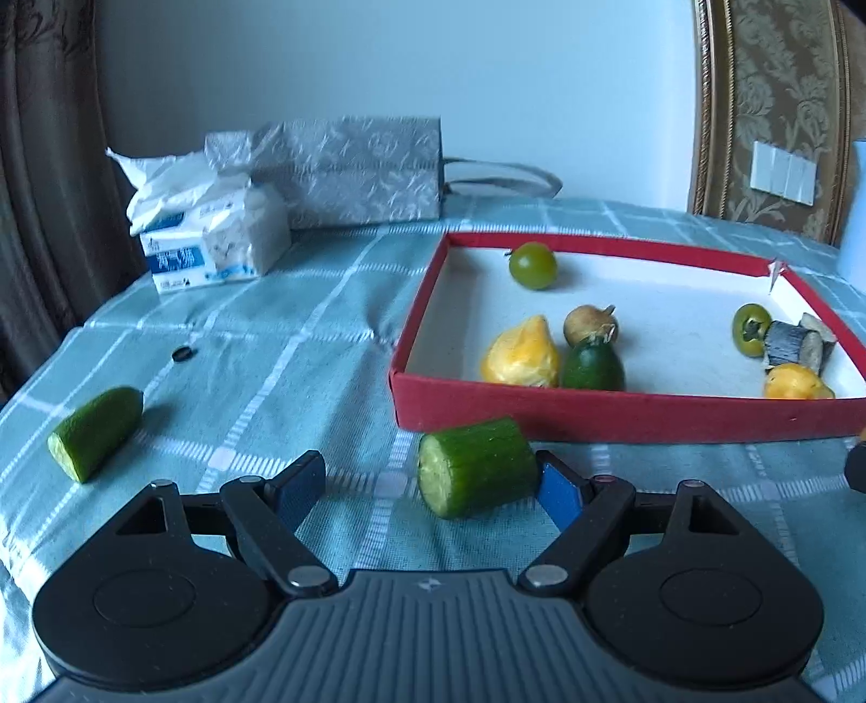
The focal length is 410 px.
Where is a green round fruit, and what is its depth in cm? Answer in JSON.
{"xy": [533, 267], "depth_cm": 27.6}
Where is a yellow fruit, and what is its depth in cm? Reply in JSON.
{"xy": [521, 357], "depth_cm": 18.4}
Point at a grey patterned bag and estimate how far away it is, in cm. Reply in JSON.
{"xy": [344, 172], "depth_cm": 41.5}
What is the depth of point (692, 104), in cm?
46.3
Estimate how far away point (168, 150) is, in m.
0.69
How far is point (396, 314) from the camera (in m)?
0.28
